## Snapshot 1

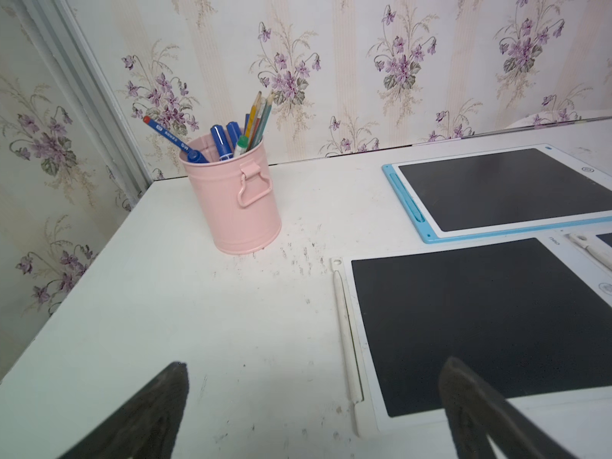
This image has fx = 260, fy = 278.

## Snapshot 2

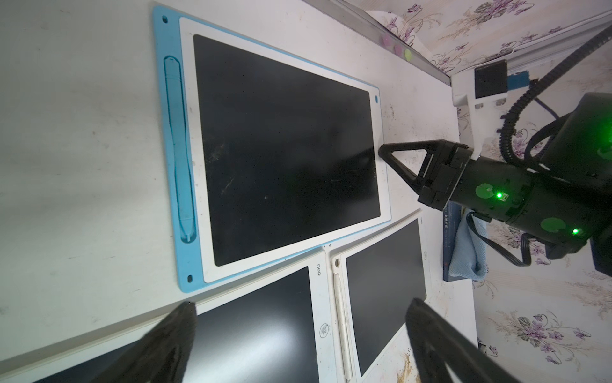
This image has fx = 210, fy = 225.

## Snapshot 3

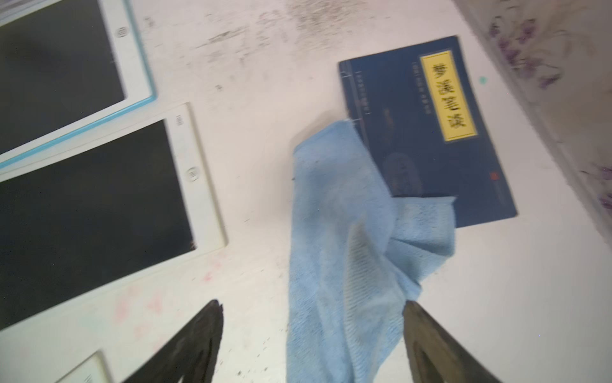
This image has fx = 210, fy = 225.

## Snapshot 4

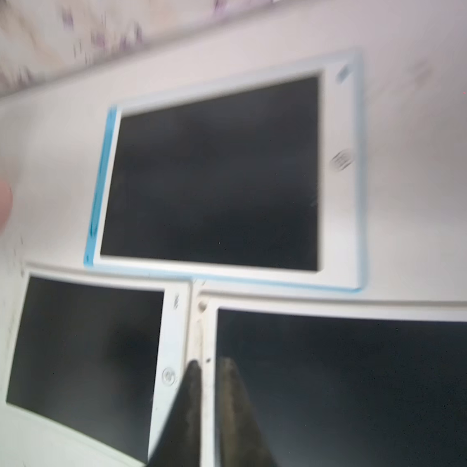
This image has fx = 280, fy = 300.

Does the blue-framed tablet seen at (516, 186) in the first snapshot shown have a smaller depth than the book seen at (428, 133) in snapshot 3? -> no
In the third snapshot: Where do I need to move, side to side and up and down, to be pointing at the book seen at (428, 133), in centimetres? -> 12.0 right, 4.0 up
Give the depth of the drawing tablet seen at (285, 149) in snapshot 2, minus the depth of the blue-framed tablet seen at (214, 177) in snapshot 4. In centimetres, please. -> -6.2
